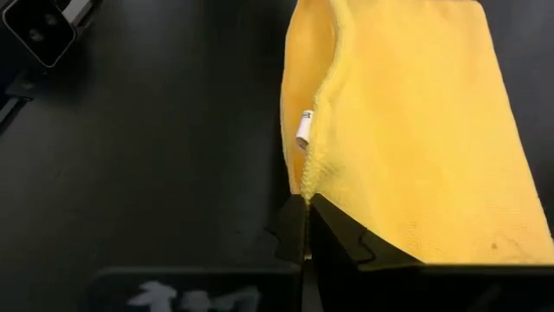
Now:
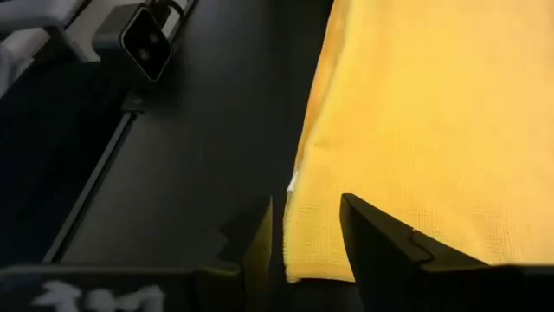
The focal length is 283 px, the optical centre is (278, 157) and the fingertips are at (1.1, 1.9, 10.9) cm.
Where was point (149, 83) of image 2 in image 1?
[42, 68]
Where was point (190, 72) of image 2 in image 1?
[98, 61]
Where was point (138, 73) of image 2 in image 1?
[28, 56]
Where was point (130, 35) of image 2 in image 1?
[15, 12]
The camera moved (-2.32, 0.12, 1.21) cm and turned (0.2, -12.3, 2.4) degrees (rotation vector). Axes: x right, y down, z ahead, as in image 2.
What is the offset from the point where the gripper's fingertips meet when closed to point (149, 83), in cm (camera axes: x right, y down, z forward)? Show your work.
Same point in image 1: (42, 68)
Lens distortion: small, but the point shifts too little to triangulate reliably
Depth ≈ 21.9 cm
Right of the camera = (x − centre x) × depth ÷ focal length = (149 − 278) × 21.9 ÷ 283 = -10.0 cm
Down from the camera = (y − centre y) × depth ÷ focal length = (83 − 157) × 21.9 ÷ 283 = -5.7 cm
Offset = (right, down, depth) − fingertips = (-10.0, -5.7, 21.9) − (1.1, 1.9, 10.9) = (-11.1, -7.6, 11.0) cm
Would the fingertips close on that exact spot? no
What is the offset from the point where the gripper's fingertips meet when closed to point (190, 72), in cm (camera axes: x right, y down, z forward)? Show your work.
Same point in image 1: (98, 61)
Lens distortion: small, but the point shifts too little to triangulate reliably
Depth ≈ 23.1 cm
Right of the camera = (x − centre x) × depth ÷ focal length = (190 − 278) × 23.1 ÷ 283 = -7.2 cm
Down from the camera = (y − centre y) × depth ÷ focal length = (72 − 157) × 23.1 ÷ 283 = -6.9 cm
Offset = (right, down, depth) − fingertips = (-7.2, -6.9, 23.1) − (1.1, 1.9, 10.9) = (-8.3, -8.8, 12.2) cm
Would the fingertips close on that exact spot? no
